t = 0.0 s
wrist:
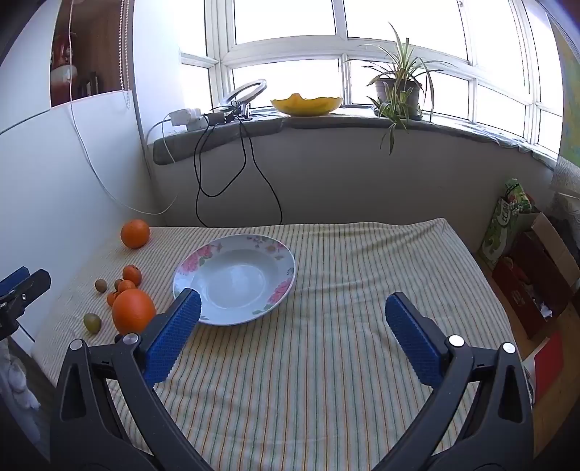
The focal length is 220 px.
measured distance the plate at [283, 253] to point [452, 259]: 276 millimeters
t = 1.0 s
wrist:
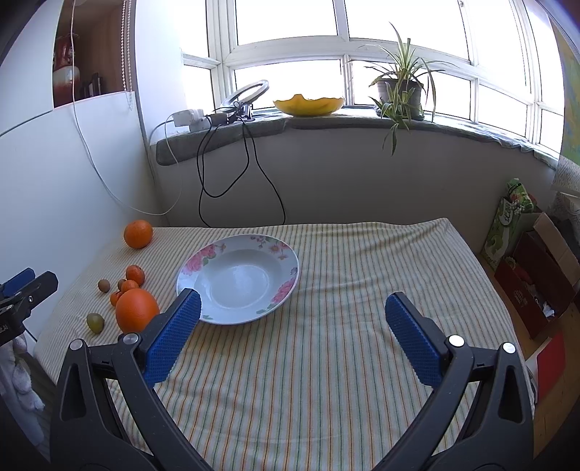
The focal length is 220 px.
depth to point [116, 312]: 205 millimeters
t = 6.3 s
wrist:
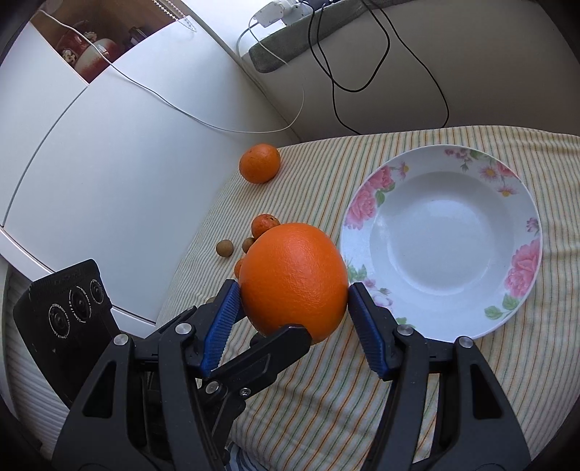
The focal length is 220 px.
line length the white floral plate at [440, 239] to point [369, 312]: 121 millimeters
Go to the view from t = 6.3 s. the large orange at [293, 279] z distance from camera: 94 millimeters
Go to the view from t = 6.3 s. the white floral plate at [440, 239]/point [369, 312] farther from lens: the white floral plate at [440, 239]
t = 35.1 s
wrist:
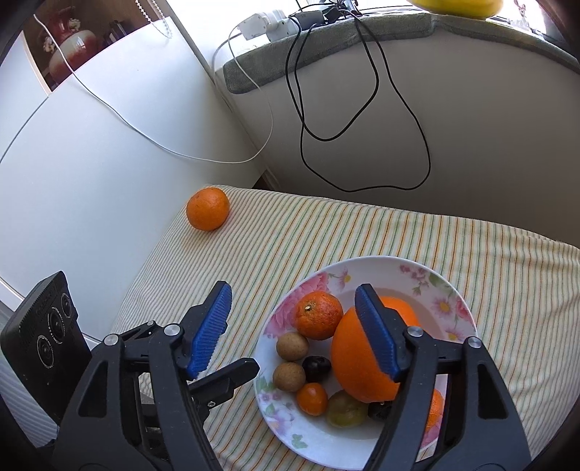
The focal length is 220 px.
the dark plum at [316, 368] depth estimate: 146 millimeters
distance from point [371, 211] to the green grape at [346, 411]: 202 millimeters
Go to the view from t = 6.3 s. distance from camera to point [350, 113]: 455 millimeters
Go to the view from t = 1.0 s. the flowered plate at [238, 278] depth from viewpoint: 317 millimeters
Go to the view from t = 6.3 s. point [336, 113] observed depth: 471 millimeters
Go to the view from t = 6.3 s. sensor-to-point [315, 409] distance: 139 millimeters
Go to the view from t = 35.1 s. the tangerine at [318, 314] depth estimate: 148 millimeters
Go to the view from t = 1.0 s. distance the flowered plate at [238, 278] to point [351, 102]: 1161 millimeters
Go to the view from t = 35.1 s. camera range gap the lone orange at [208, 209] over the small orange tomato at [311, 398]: 177 millimeters
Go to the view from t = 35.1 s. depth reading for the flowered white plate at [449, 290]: 131 millimeters
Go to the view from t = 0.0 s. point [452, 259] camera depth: 292 millimeters
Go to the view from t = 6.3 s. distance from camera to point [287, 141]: 595 millimeters
